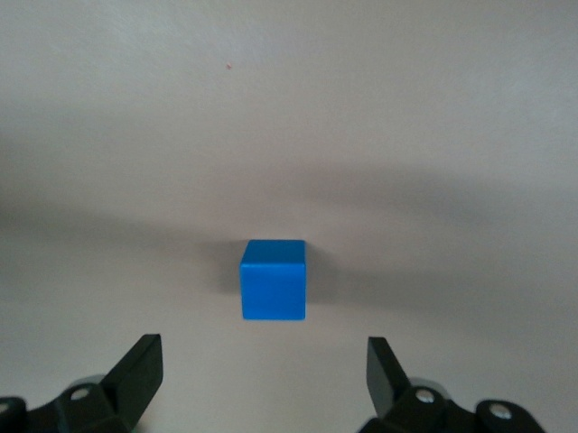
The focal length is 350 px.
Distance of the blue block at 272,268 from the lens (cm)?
26.2 cm

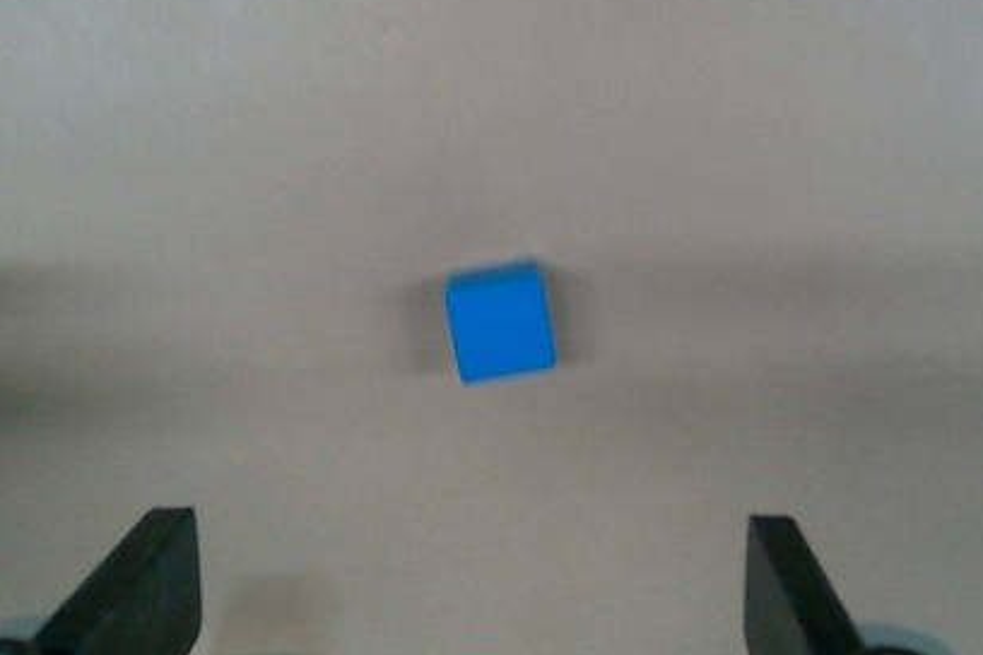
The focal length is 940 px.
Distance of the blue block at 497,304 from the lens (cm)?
47.4 cm

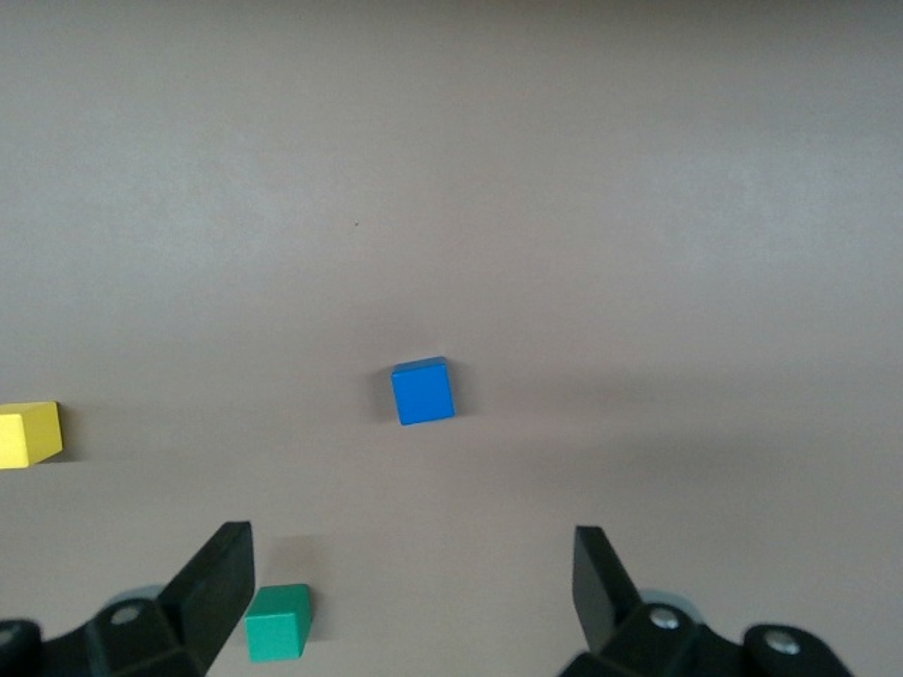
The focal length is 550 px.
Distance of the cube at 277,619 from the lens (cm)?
51.7 cm

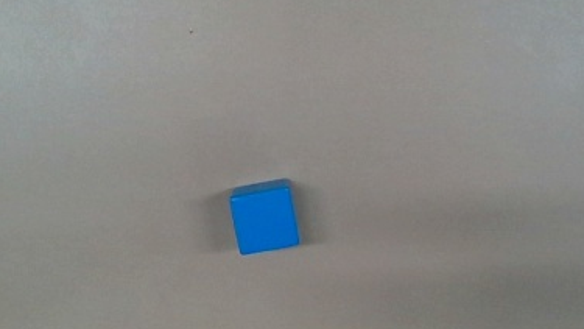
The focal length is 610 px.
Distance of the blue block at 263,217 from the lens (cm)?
49.3 cm

